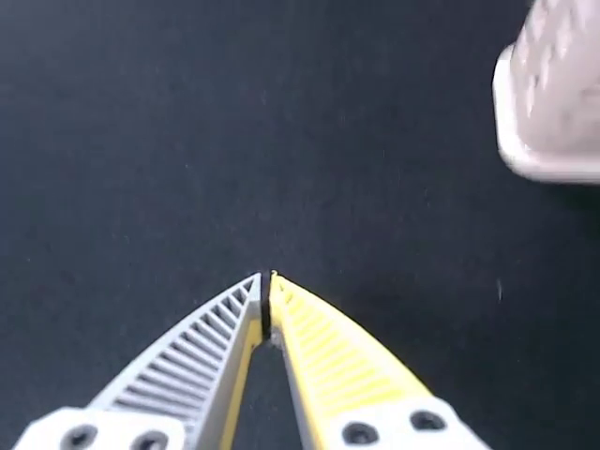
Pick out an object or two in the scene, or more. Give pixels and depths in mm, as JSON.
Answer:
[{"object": "basket", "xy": [553, 104], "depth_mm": 160}]

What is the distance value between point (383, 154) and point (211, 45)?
0.371 ft

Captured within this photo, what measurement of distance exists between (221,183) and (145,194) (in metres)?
0.036

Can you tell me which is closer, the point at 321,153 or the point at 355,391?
the point at 355,391

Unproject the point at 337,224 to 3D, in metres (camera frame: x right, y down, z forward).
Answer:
(0.021, 0.002, 0.183)

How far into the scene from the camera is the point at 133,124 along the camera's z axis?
21.7cm

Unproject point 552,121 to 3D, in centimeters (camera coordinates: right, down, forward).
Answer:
(10.2, -3.8, 16.6)

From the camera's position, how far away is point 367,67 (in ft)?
0.699

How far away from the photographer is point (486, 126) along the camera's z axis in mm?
193

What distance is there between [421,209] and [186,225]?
103mm

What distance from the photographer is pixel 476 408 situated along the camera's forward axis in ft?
0.494

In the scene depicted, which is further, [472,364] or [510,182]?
[510,182]

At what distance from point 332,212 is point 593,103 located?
0.336 ft

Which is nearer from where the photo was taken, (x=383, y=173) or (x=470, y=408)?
(x=470, y=408)

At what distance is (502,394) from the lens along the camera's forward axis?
0.151 meters

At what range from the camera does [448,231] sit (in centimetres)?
17.6

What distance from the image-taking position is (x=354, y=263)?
0.175 metres

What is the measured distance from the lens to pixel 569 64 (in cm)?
14.4
